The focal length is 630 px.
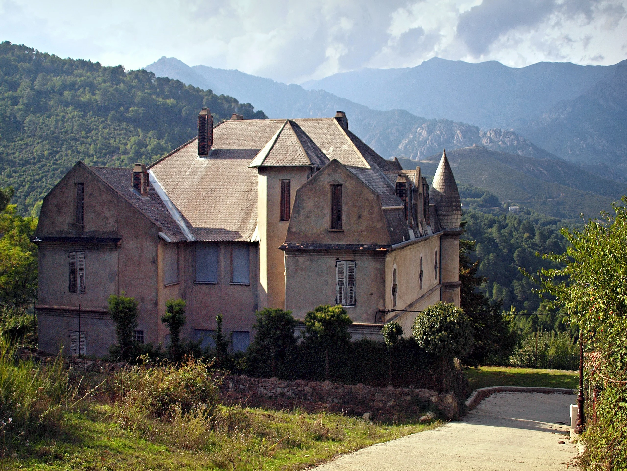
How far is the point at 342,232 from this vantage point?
2853 cm

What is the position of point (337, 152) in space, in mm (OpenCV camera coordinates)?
(1372, -4702, 35906)

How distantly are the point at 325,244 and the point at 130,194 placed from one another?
1147 cm

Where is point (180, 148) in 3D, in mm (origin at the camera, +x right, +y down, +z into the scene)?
(-8431, -5535, 40125)

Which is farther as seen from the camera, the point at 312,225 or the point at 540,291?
the point at 312,225

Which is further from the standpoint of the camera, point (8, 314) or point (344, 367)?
point (8, 314)

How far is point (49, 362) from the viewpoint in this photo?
21703 mm

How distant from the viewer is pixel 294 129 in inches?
1330

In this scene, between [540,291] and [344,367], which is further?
[344,367]

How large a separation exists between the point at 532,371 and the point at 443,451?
94.7 ft

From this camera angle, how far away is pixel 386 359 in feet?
83.6

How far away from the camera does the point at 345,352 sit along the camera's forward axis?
25906 mm

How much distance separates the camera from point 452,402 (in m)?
24.8

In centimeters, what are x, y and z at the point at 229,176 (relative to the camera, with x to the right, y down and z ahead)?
(-492, -343, 3688)

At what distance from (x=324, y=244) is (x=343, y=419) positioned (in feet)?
28.1

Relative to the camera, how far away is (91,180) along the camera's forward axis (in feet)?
106

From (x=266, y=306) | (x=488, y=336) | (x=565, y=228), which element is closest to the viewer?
(x=565, y=228)

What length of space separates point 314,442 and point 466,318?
9097mm

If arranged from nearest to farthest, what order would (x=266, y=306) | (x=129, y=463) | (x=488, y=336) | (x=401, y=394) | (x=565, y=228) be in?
1. (x=129, y=463)
2. (x=565, y=228)
3. (x=401, y=394)
4. (x=266, y=306)
5. (x=488, y=336)

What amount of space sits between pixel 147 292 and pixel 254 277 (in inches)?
216

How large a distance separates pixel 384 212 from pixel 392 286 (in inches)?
137

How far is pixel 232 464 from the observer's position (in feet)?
49.8

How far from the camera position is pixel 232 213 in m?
34.7
